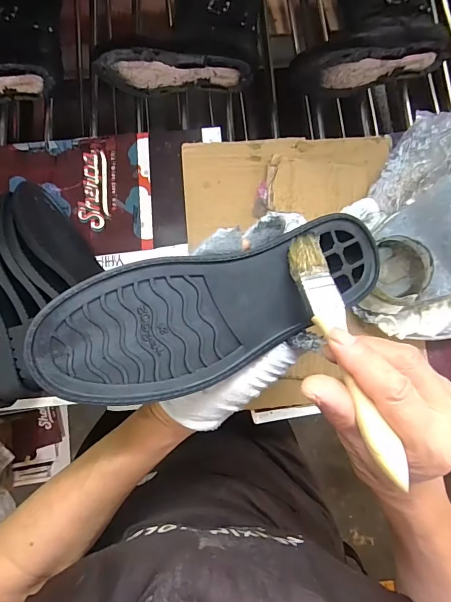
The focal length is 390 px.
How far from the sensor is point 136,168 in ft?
1.61

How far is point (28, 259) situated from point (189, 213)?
0.18 metres

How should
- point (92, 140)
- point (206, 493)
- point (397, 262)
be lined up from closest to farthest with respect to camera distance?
point (206, 493) < point (397, 262) < point (92, 140)

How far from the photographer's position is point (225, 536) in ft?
0.80

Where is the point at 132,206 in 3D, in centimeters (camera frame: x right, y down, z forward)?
(-11.5, -11.6, 48.3)

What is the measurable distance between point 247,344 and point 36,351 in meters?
0.12

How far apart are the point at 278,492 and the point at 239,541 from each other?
0.624 ft

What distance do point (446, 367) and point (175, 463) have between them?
12.82 inches

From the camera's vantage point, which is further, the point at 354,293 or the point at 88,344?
the point at 354,293

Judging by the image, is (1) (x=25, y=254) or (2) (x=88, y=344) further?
(1) (x=25, y=254)

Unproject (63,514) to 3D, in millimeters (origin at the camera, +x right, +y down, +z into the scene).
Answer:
(-114, 151, 277)

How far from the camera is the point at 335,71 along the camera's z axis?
513mm

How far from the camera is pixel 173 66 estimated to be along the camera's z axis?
1.680ft

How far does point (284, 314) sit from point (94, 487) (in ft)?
0.60

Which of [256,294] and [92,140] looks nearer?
[256,294]

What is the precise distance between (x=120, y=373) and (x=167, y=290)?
5.5cm

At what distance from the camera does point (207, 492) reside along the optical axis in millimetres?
389

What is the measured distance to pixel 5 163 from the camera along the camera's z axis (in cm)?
50.3

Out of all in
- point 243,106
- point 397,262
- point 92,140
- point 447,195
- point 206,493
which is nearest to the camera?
point 447,195

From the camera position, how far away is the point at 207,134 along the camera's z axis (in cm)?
50.3

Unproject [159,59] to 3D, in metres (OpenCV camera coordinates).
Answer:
(-0.083, -0.305, 0.494)

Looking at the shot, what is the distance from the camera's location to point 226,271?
24.0cm

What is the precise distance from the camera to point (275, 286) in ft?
0.82
